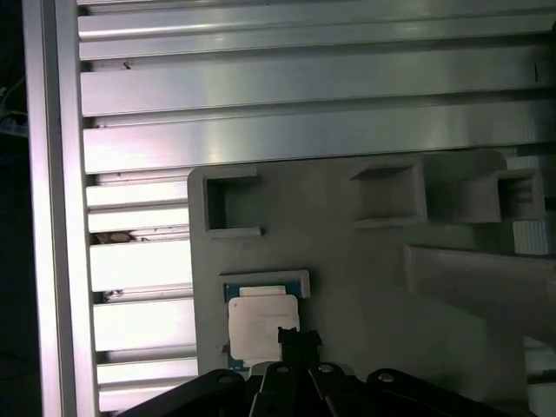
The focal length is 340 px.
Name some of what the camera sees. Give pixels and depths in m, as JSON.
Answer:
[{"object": "cpu", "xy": [259, 321], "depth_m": 0.210}]

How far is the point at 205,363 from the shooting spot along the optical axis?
22.3 centimetres

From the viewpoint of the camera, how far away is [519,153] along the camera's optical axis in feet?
0.792

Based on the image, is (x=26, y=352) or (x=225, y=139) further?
(x=26, y=352)

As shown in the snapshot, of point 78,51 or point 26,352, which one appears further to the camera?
point 26,352

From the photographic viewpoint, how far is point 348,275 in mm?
228

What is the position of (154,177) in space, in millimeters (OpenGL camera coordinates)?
(-85, 24, -236)

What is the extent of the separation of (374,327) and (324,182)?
0.103 meters

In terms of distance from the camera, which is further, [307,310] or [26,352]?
[26,352]

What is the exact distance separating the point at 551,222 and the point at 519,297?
0.158 meters

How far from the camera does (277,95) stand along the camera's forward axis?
9.32 inches

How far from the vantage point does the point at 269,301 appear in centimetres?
21.1

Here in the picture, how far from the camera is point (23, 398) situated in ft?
3.389

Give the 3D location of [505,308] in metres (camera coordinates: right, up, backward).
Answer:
(0.089, -0.038, -0.133)

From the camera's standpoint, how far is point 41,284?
8.96 inches

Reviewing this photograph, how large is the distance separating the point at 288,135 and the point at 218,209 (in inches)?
2.84

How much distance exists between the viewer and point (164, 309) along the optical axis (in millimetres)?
229

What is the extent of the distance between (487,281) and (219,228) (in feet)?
0.460
